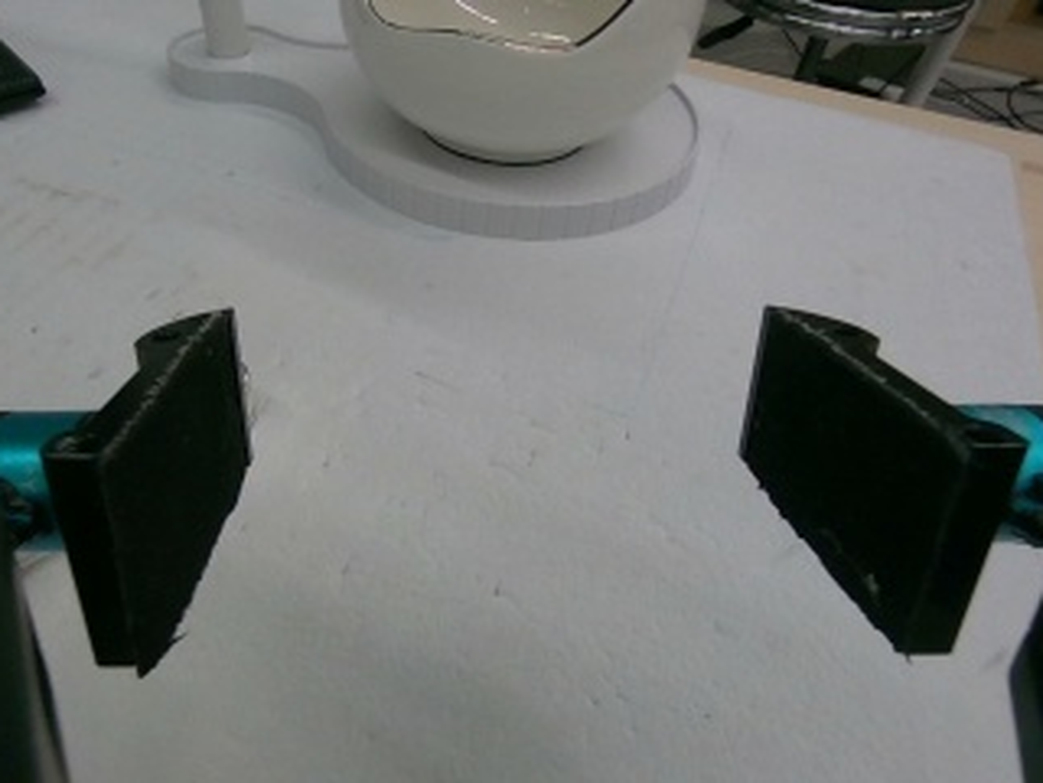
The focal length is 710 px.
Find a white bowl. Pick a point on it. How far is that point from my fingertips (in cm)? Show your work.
Where the fingertips would meet: at (495, 444), depth ≈ 11.2 cm
White bowl: at (519, 76), depth ≈ 22.6 cm
Forward = object depth - fingertip depth = 22.6 - 11.2 = 11.4 cm
Right of the fingertips ≈ 1.7 cm
Down from the fingertips ≈ -11.0 cm
Straight-line distance = √(forward² + right² + down²) = √(11.4² + 1.7² + (-11.0)²) = 15.9 cm
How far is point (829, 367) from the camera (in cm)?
9.2
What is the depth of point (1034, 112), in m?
1.77
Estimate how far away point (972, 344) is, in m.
0.24
